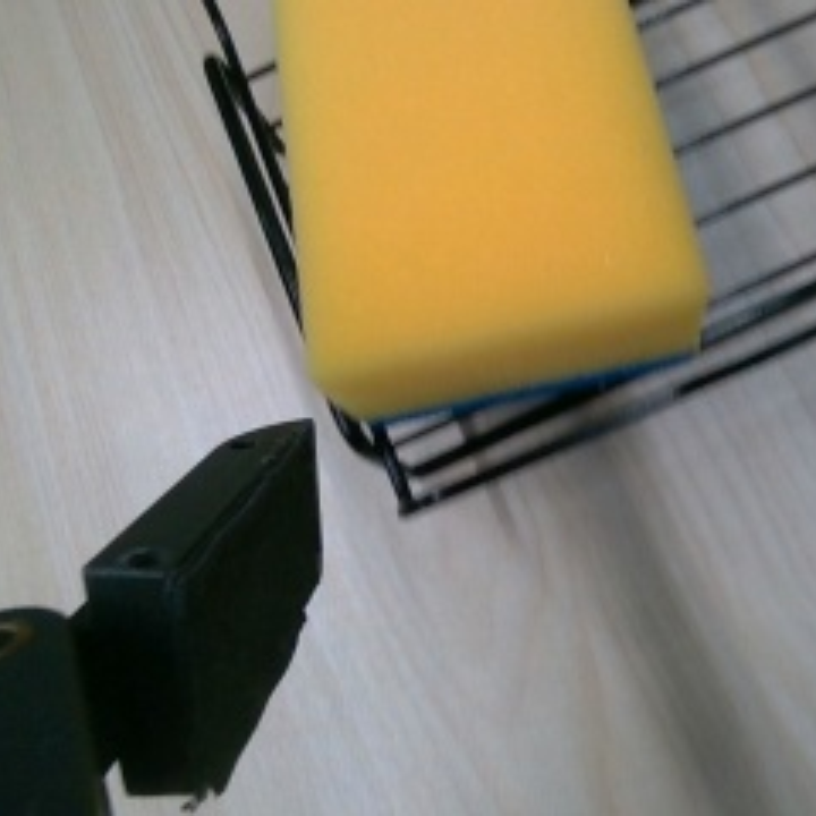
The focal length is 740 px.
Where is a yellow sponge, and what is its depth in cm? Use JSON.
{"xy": [501, 273], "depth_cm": 12.8}
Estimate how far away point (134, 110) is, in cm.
23.0
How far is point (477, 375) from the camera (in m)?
0.13
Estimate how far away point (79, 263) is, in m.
0.22
